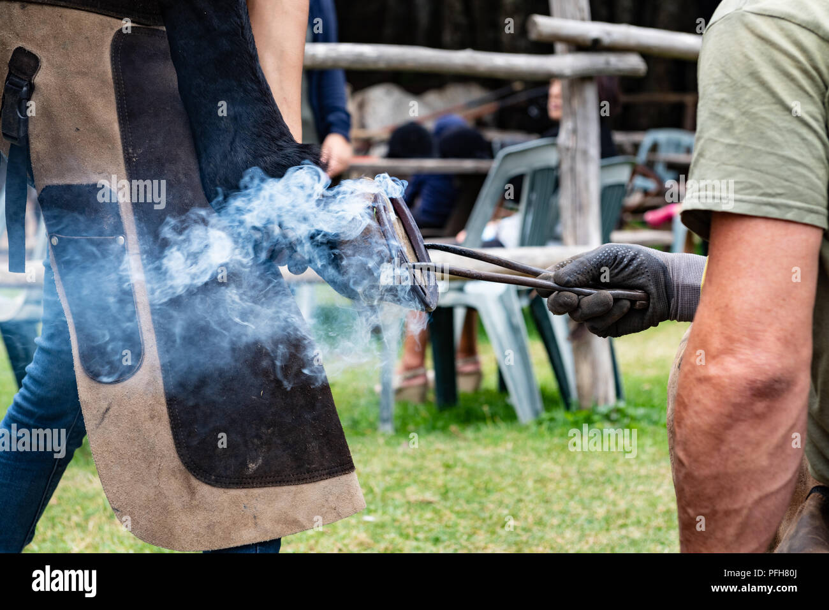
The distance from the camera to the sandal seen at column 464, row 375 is 132.3 inches.
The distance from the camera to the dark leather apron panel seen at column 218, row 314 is 59.0 inches.
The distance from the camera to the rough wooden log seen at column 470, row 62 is 119.3 inches.
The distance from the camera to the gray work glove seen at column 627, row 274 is 61.9 inches.
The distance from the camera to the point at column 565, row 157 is 116.7 inches.
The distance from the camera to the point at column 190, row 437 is 58.3 inches.
